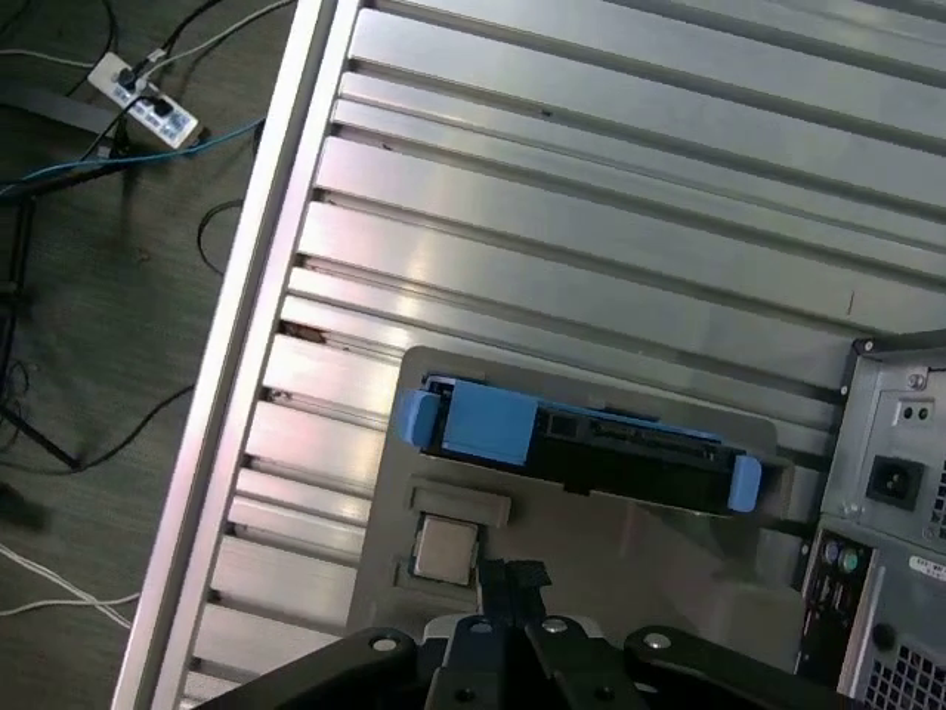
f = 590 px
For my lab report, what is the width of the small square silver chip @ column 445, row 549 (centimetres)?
I'd put it at 3.2 centimetres.

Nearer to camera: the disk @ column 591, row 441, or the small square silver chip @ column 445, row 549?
Pretty sure it's the disk.

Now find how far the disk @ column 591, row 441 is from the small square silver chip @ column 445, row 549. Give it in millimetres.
About 163 millimetres, straight-line.

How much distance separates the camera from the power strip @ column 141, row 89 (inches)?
It's roughly 45.8 inches from the lens.

